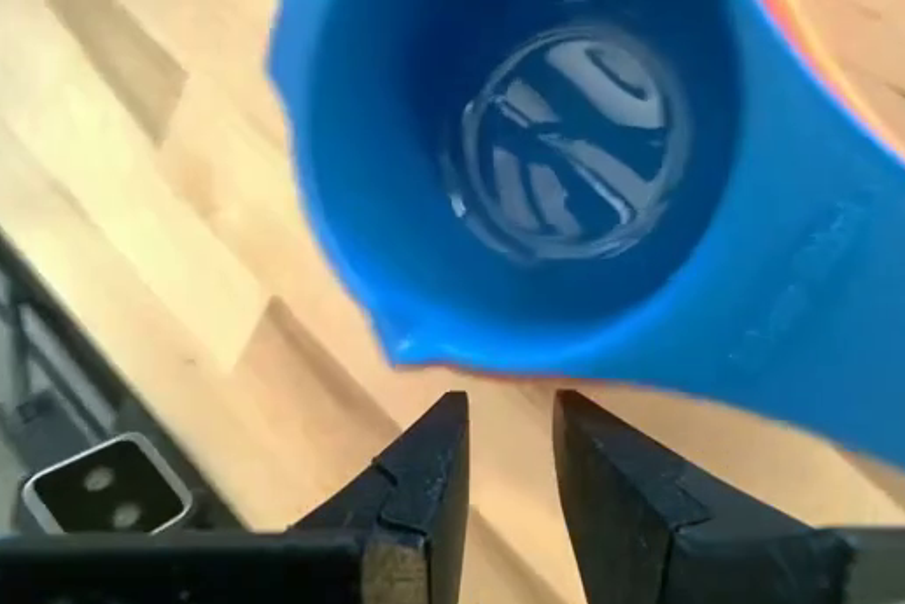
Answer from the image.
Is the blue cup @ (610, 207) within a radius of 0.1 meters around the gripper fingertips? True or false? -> True.
